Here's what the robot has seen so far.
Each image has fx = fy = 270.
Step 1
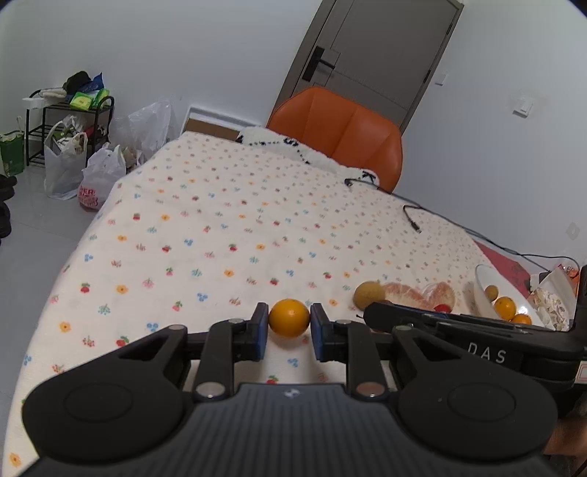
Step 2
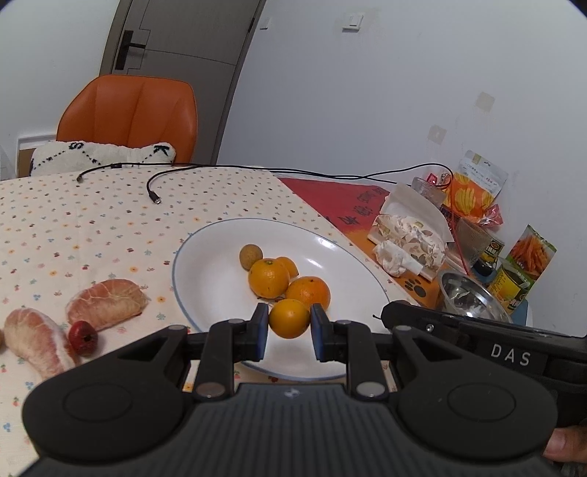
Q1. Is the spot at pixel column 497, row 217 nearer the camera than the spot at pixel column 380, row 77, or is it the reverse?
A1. spot at pixel column 497, row 217

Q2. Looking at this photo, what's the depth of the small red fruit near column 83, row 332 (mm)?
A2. 144

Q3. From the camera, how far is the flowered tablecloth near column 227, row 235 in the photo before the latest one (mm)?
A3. 241

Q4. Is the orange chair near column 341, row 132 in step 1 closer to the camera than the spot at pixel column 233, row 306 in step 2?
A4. No

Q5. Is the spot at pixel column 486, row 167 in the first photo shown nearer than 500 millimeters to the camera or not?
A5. No

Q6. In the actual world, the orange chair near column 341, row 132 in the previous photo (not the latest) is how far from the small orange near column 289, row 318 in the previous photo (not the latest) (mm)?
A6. 908

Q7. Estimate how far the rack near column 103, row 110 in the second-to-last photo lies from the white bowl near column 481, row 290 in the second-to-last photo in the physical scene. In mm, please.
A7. 1808

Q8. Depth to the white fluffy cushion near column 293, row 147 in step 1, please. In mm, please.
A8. 815

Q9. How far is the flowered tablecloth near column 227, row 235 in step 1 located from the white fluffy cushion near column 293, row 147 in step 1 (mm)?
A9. 649

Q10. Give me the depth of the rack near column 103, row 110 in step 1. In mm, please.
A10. 1162

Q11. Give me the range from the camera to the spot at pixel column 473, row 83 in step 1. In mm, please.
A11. 1112

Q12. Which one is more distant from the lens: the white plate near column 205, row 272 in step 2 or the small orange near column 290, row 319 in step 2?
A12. white plate

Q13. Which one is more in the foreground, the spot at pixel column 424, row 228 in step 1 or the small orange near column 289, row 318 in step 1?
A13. small orange near column 289, row 318 in step 1

